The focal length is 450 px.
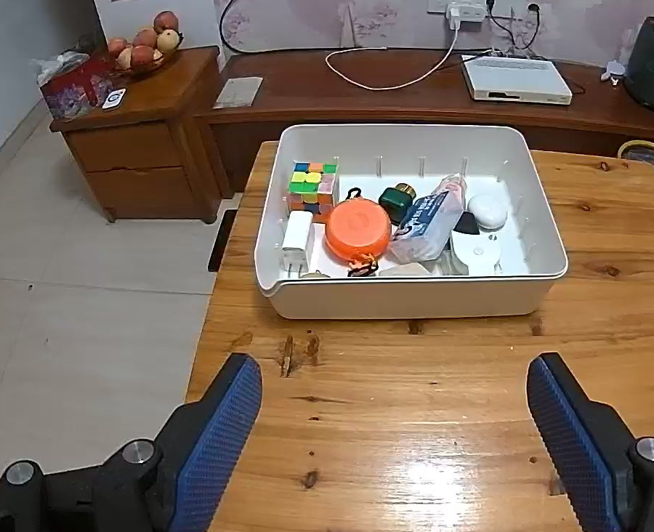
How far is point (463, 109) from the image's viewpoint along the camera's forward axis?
1.167 m

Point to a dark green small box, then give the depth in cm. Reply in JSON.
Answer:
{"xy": [397, 198], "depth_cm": 52.3}

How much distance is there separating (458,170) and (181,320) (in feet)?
3.185

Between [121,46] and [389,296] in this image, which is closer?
[389,296]

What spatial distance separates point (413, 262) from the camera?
485 mm

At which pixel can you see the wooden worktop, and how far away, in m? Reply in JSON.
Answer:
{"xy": [463, 457], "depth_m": 0.374}

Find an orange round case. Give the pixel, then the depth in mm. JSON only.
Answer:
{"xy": [357, 227], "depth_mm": 497}

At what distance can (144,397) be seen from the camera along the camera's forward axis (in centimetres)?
113.5

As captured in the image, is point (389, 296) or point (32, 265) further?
point (32, 265)

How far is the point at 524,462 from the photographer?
14.22 inches

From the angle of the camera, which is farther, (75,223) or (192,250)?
(75,223)

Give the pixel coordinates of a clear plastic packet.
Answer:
(434,213)

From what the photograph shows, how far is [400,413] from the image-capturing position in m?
0.408

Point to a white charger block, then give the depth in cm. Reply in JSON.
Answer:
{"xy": [296, 249], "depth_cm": 48.5}

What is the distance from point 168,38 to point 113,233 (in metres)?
0.714

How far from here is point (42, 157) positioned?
6.213 ft

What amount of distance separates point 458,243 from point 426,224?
41 millimetres

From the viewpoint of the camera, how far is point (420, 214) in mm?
500

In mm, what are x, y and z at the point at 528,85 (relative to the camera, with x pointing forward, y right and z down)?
(1157, 591, -542)

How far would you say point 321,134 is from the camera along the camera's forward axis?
1.821 ft

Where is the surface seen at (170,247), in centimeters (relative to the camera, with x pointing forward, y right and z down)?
(144.8, -53.3, -5.8)

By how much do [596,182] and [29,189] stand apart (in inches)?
85.96
